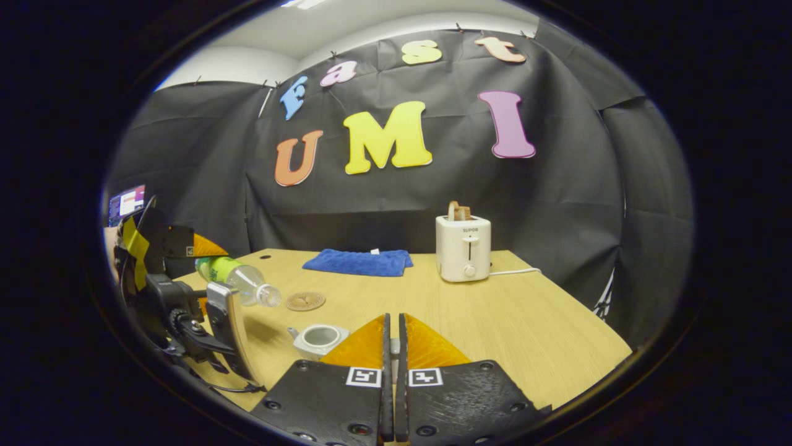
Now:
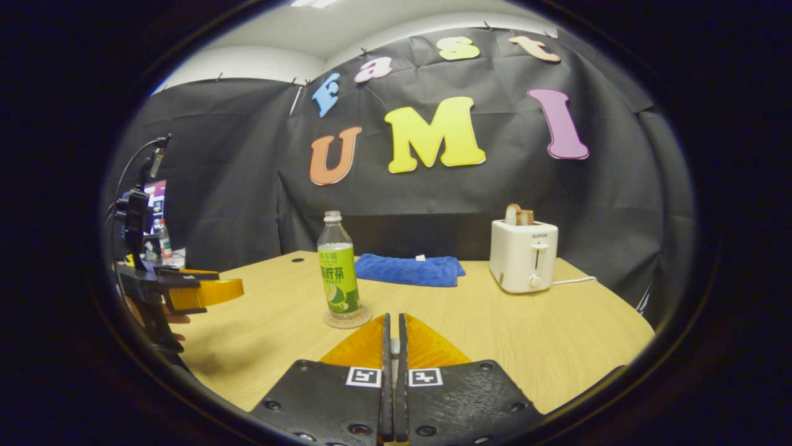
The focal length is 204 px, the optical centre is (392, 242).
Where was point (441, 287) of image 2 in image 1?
[388, 276]
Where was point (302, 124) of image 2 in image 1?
[270, 127]
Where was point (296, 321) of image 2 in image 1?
[264, 308]
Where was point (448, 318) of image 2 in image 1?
[387, 302]
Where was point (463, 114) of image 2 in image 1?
[414, 118]
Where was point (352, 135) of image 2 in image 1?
[314, 138]
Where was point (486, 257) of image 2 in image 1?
[433, 251]
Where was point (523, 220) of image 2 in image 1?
[462, 216]
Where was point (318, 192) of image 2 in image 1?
[283, 193]
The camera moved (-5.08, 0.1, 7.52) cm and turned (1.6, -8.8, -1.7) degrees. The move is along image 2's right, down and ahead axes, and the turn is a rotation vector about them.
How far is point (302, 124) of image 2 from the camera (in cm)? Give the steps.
Same point in image 1: (270, 127)
Lens distortion: too large to triangulate
Estimated depth ~ 103.6 cm
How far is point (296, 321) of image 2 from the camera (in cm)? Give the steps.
Same point in image 1: (264, 308)
Lens distortion: too large to triangulate
Estimated depth ~ 32.4 cm
